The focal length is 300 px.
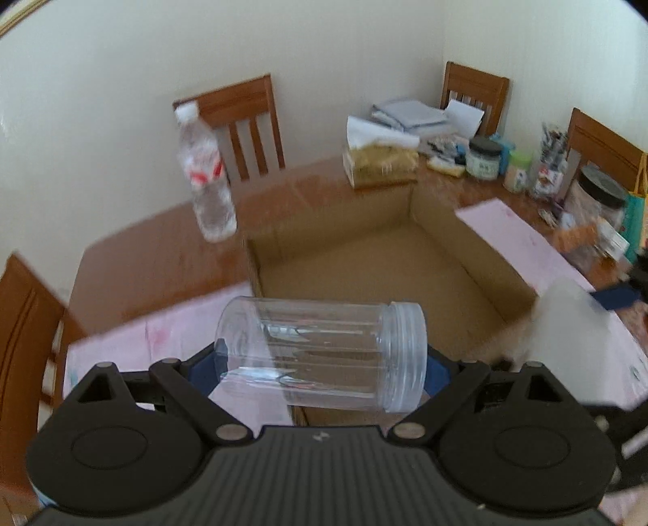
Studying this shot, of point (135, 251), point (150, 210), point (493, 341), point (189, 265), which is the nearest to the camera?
point (493, 341)

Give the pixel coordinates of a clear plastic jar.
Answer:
[325,347]

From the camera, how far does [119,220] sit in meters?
1.098

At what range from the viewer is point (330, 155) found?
1358 millimetres

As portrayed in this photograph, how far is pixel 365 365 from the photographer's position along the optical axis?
11.4cm

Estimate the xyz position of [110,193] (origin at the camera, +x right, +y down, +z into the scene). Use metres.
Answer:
(-0.880, -0.328, 1.009)

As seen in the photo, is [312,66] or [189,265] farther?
[312,66]

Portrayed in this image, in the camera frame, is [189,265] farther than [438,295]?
Yes

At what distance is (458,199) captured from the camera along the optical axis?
498 millimetres

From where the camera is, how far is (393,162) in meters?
0.514

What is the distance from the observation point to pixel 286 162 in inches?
50.87

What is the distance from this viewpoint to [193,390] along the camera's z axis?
77 mm

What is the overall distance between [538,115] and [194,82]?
1370 millimetres

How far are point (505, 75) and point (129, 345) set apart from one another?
60.71 inches

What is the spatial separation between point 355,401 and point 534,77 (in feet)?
4.486

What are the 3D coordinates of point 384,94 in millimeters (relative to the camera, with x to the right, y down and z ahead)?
(304, -853, 1245)

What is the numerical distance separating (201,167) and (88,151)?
0.942 meters

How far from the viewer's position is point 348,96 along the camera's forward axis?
1.191m
